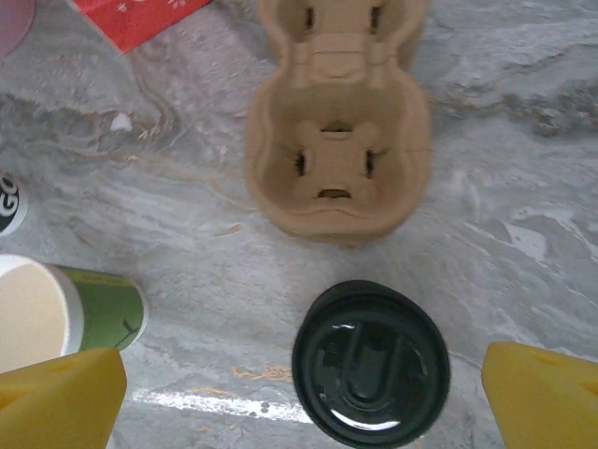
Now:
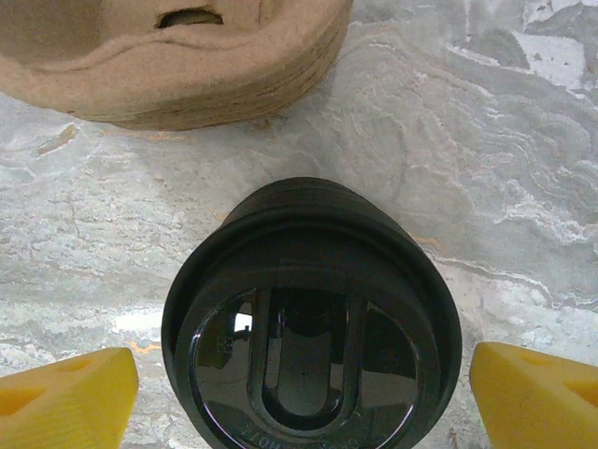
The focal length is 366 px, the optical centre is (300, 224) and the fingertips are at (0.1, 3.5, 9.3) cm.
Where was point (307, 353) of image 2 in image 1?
[372, 359]
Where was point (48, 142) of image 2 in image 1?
[222, 230]
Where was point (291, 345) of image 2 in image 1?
[365, 354]
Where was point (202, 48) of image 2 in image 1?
[355, 216]
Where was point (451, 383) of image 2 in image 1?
[443, 398]
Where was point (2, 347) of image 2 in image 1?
[147, 351]
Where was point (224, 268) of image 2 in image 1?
[342, 311]
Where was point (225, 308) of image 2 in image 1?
[339, 328]
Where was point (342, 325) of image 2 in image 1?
[392, 347]
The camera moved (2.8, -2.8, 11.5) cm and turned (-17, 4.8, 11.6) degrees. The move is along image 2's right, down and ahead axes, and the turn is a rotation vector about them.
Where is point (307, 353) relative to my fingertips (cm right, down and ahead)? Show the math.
Match in image 1: (372, 359)
Lens distortion: small
Without the rotation = (372, 359) rotated by (17, -4.8, -11.6) degrees = (351, 232)
Disparity in y = 232 - 353 = -121 px
Pixels from centre = 232 - 224 = 8 px
Depth = (focal length * move down - pixels from centre * move ahead) / disparity = (366 * (-2.8) - 8 * 11.5) / (-121) = (-1024.8 - 92) / (-121) = -1116.8 / (-121) = 9.2 cm
Right of the camera = (x - centre x) * depth / focal length = (307 - 300) * 9.2 / 366 = 0.2 cm
Down from the camera = (y - centre y) * depth / focal length = (353 - 224) * 9.2 / 366 = 3.2 cm
From the fingertips = (right, down, depth) - fingertips = (0.2, 3.2, 9.2) - (0.1, 3.5, 9.3) = (0.1, -0.3, -0.1) cm
Would the fingertips close on that exact spot? yes
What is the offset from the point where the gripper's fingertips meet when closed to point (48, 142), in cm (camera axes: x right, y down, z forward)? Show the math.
Match in image 1: (222, 230)
Lens distortion: small
Without the rotation = (222, 230) rotated by (17, -4.8, -11.6) degrees = (178, 138)
Disparity in x = 178 - 48 = 130 px
Pixels from centre = 178 - 300 = -122 px
Depth = (focal length * move right - pixels from centre * move ahead) / disparity = (366 * 2.8 - (-122) * 11.5) / 130 = (1024.8 - (-1403)) / 130 = 2427.8 / 130 = 18.7 cm
Right of the camera: about -13.1 cm
Down from the camera: about -4.2 cm
From the fingertips = (right, down, depth) - fingertips = (-13.1, -4.2, 18.7) - (0.1, 3.5, 9.3) = (-13.2, -7.7, 9.4) cm
Would the fingertips close on that exact spot? no
